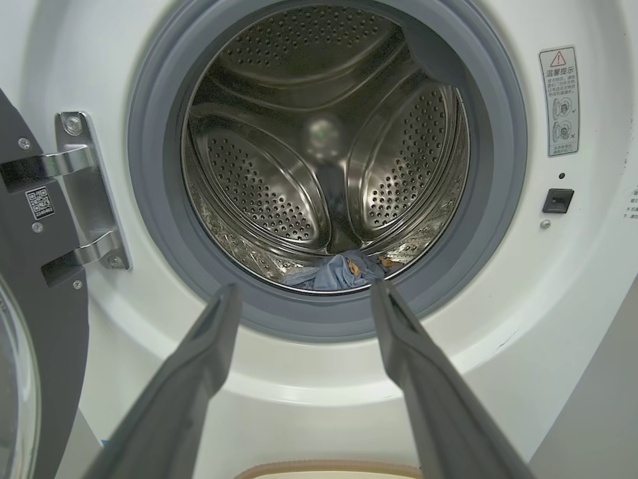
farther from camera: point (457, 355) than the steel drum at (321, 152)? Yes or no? no
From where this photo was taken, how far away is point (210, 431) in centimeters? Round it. 39
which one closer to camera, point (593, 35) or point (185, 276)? point (593, 35)
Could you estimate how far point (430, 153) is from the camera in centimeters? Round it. 63
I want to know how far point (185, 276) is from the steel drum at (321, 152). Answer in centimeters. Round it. 36
